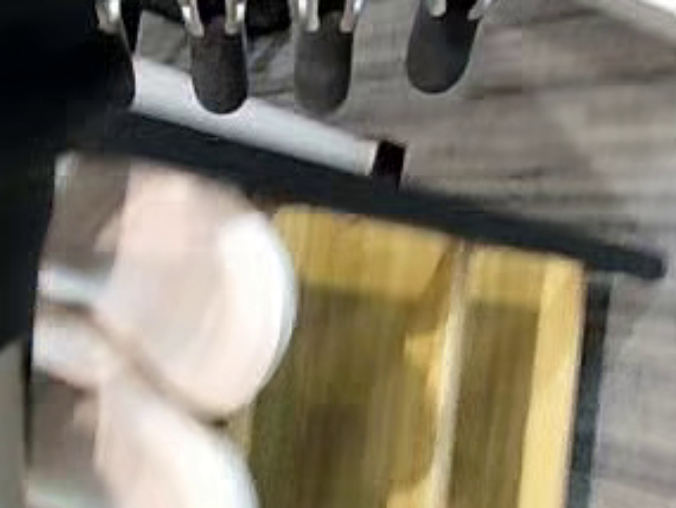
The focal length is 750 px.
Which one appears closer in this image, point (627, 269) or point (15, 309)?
point (15, 309)

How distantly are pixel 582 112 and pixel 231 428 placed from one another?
0.532 m

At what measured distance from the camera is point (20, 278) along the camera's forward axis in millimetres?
63

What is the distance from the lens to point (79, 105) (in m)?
0.059

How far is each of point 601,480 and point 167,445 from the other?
484 millimetres

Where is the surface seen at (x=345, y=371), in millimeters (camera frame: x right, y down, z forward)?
(4, 81, 525)

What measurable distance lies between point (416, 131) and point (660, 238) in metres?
0.269

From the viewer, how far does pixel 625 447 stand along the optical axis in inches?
27.34

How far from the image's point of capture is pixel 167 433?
340 millimetres

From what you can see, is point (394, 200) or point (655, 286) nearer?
point (394, 200)

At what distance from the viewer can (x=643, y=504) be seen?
2.239 feet

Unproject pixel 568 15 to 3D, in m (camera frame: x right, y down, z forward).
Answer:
(0.211, -0.226, 0.763)

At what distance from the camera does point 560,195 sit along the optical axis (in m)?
0.752

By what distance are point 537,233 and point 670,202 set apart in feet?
0.760

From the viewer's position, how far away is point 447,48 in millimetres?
164

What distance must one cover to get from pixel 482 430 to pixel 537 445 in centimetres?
4.2

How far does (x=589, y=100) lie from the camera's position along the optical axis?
29.32 inches

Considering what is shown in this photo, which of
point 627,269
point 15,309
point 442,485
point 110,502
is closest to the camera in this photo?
point 15,309

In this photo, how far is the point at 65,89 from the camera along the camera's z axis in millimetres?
57

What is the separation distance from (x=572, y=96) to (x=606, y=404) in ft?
0.923

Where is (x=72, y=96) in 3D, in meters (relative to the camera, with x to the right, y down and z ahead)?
(-0.021, -0.013, 0.058)

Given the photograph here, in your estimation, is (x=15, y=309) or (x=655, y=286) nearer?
(x=15, y=309)

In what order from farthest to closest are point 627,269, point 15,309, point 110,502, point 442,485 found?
point 627,269 → point 442,485 → point 110,502 → point 15,309
